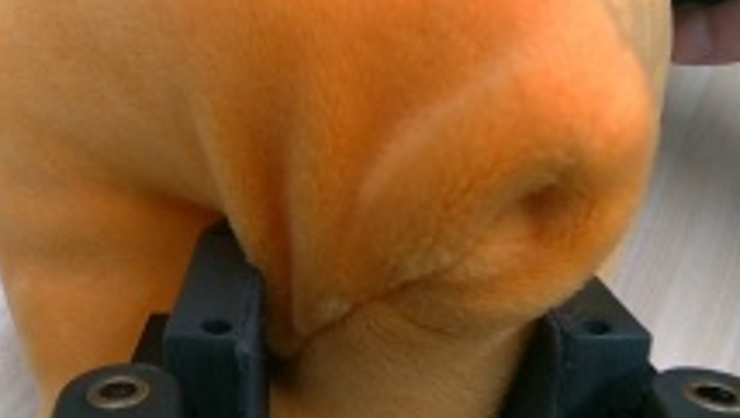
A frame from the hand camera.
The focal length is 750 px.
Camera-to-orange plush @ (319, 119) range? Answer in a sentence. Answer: The orange plush @ (319, 119) lies at roughly 72 mm from the camera.
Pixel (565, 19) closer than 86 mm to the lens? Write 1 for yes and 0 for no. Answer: 1
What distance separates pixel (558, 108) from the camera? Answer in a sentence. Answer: The scene depth at pixel (558, 108) is 65 mm.
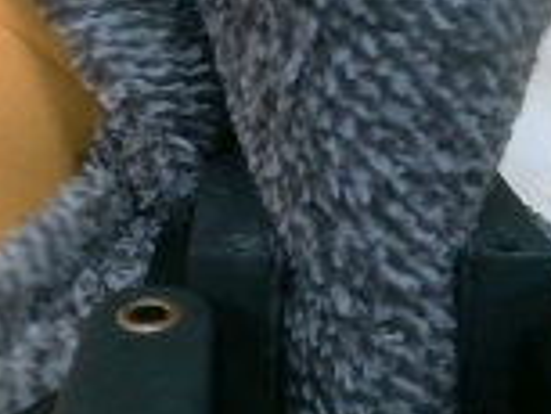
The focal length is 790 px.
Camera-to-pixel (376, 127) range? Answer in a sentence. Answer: Pixel (376, 127) lies at roughly 74 mm from the camera.
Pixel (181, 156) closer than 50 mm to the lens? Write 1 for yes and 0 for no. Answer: 0
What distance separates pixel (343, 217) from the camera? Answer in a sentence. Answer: The scene depth at pixel (343, 217) is 76 mm.
